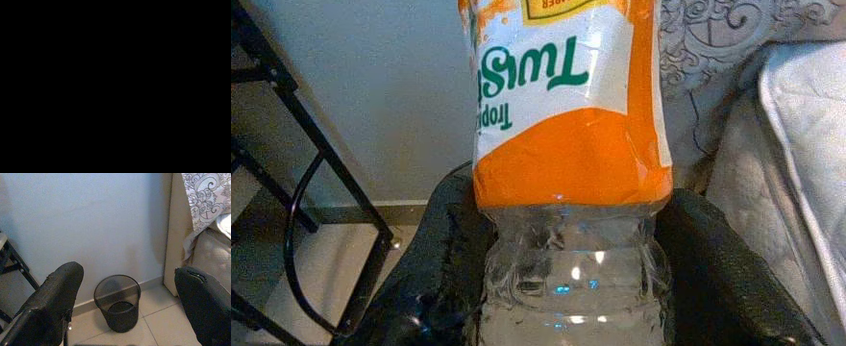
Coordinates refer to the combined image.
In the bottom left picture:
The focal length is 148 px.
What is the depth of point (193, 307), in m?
0.077
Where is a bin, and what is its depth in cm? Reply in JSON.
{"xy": [117, 303], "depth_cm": 94.6}
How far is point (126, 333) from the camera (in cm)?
82.7
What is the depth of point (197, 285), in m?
0.075
